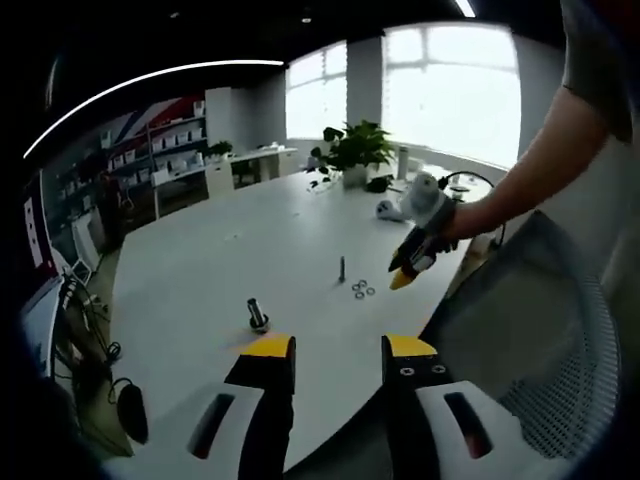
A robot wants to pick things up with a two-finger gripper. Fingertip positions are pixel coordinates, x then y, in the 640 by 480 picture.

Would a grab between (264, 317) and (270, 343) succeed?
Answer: No

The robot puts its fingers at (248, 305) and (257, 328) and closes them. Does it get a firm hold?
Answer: Yes

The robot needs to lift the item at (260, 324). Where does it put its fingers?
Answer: [[241, 323], [271, 306]]

